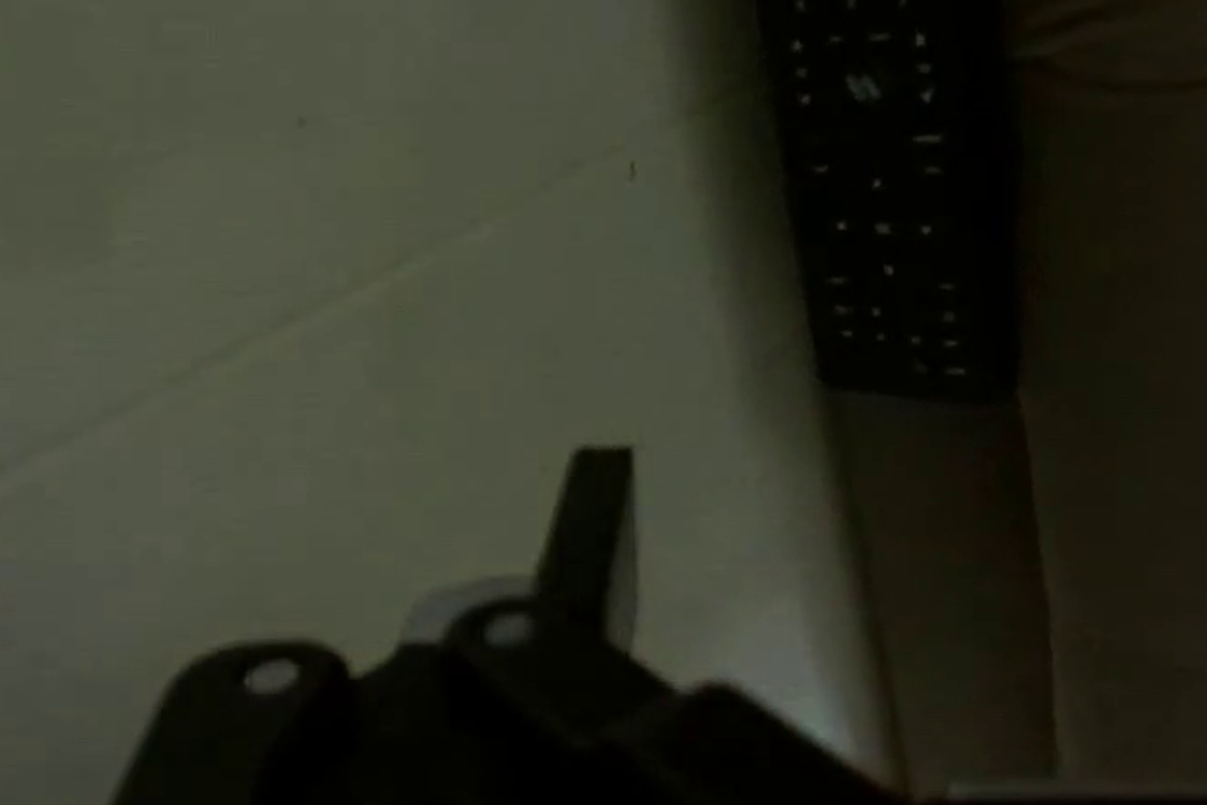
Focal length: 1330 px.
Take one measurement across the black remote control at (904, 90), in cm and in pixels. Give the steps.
Real span ≈ 5.8 cm
Edge pixels: (778, 111), (1003, 74)
Apparent span = sqrt((1003 - 778)^2 + (111 - 74)^2) = 228 px
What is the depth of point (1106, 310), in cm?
33.1
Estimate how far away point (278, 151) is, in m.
0.262
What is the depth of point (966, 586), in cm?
42.3
